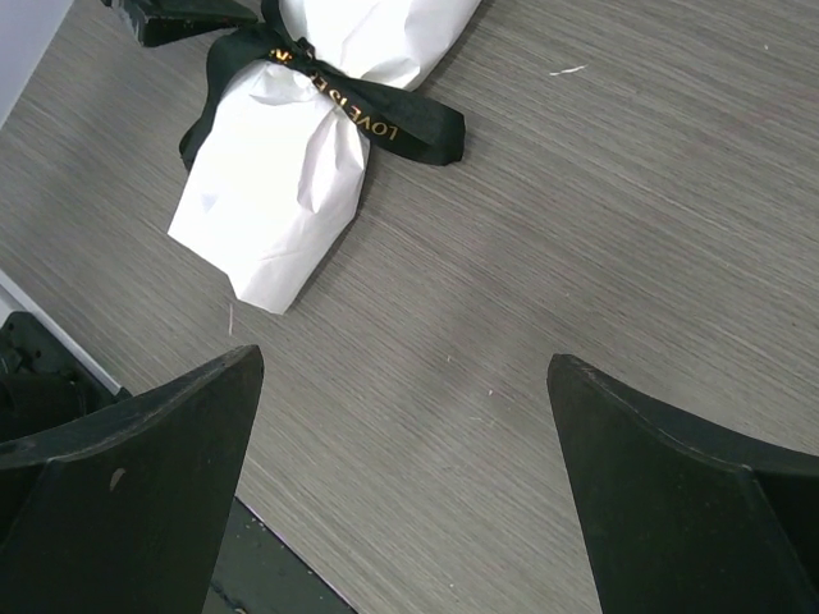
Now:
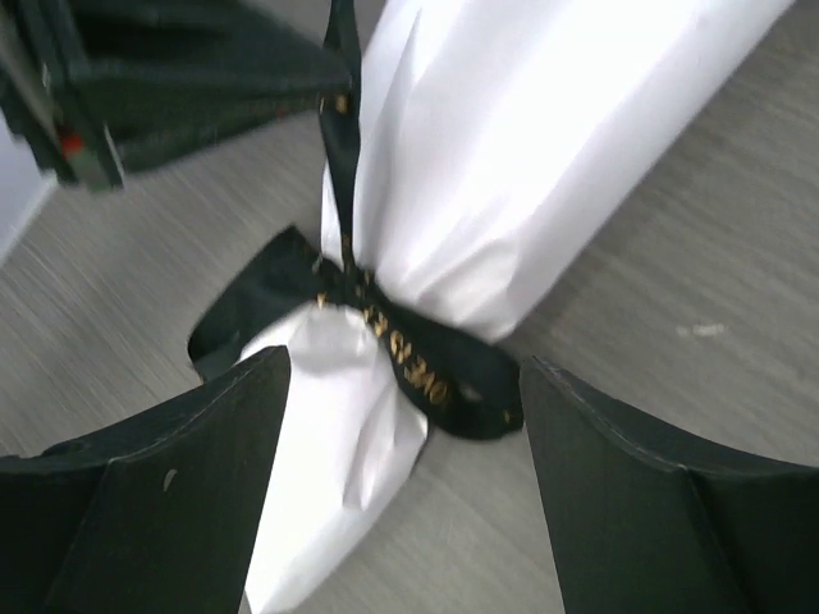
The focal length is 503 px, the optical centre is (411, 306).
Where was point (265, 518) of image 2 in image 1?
[240, 218]
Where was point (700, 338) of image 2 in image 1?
[566, 75]
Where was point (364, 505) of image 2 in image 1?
[315, 209]
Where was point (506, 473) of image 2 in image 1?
[428, 202]
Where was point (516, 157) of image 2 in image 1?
out of view
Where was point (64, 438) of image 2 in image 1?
[80, 249]
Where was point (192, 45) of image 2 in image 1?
out of view
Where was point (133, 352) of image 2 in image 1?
[131, 171]
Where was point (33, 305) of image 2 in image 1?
[42, 150]
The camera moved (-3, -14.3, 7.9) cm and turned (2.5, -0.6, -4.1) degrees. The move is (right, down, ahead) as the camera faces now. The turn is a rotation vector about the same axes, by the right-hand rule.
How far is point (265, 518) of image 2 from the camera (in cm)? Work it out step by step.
Same point in image 1: (240, 218)
Lens distortion: small
Without the rotation = (240, 218) rotated by (-2.5, 0.6, 4.1) degrees = (253, 229)
Disparity in y = 229 - 518 = -289 px
Pixels from centre = 229 - 306 = -77 px
Depth = (focal length * move down - pixels from centre * move ahead) / disparity = (503 * (-14.3) - (-77) * 7.9) / (-289) = (-7192.9 - (-608.3)) / (-289) = -6584.6 / (-289) = 22.8 cm
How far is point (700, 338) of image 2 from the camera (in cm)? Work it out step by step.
Same point in image 1: (566, 75)
Lens distortion: small
Without the rotation = (566, 75) rotated by (-2.5, 0.6, 4.1) degrees = (584, 112)
Disparity in y = 112 - 338 = -226 px
Pixels from centre = 112 - 306 = -194 px
Depth = (focal length * move down - pixels from centre * move ahead) / disparity = (503 * (-14.3) - (-194) * 7.9) / (-226) = (-7192.9 - (-1532.6)) / (-226) = -5660.3 / (-226) = 25.0 cm
